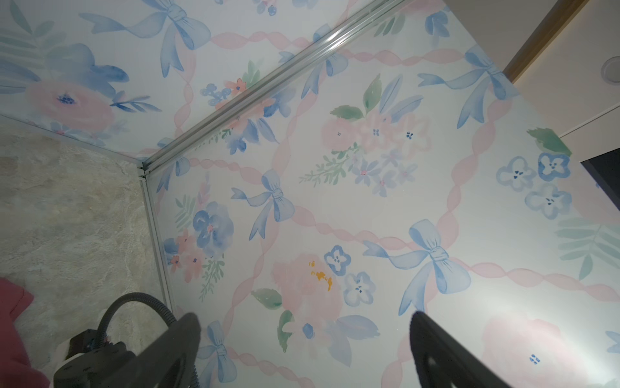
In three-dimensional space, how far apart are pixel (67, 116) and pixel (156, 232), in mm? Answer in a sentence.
Taking depth into account, pixel (67, 116) and pixel (156, 232) are 346mm apart.
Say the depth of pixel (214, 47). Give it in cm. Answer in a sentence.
In camera coordinates, pixel (214, 47) has a depth of 49.9cm.
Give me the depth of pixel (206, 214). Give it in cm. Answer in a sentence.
In this image, the depth of pixel (206, 214) is roughly 65.2cm.
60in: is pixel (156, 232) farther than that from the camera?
No
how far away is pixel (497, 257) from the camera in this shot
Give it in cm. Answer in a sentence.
In camera coordinates, pixel (497, 257) has a depth of 40.0cm.
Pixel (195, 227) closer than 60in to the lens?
Yes
